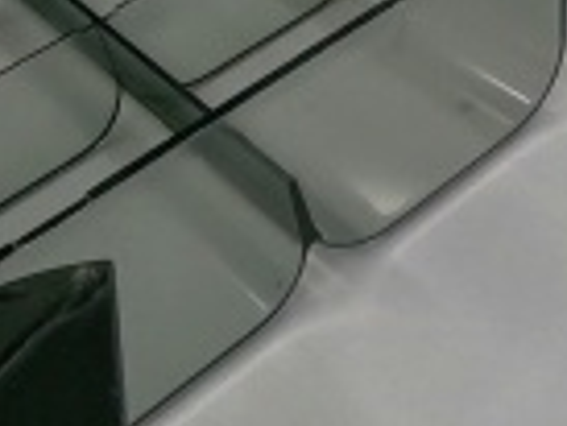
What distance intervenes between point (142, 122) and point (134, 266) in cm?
6.4

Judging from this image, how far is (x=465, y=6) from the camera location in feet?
0.446

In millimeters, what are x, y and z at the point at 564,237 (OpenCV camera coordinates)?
(48, 4, 149)

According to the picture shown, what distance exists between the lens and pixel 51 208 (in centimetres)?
18.2

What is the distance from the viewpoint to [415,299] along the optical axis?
0.149 meters

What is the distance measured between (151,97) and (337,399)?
69mm

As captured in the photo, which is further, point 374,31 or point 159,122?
point 159,122

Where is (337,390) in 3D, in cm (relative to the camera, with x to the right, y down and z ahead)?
(0.9, 2.8, 14.2)

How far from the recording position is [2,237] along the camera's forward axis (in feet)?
0.593

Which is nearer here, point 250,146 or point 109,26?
point 250,146

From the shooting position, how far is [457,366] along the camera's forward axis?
5.47 inches

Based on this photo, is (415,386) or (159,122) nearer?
(415,386)

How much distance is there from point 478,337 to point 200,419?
0.149ft

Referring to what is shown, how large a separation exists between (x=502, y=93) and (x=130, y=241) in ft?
0.236

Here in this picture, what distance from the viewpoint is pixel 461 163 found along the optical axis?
162mm

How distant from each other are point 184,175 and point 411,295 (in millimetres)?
48

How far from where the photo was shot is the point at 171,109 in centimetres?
16.8

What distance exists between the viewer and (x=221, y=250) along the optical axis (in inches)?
5.33

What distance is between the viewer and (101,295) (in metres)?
0.082

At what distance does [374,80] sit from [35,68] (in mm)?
100

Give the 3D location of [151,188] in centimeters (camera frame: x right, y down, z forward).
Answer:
(-1.6, -0.3, 12.0)
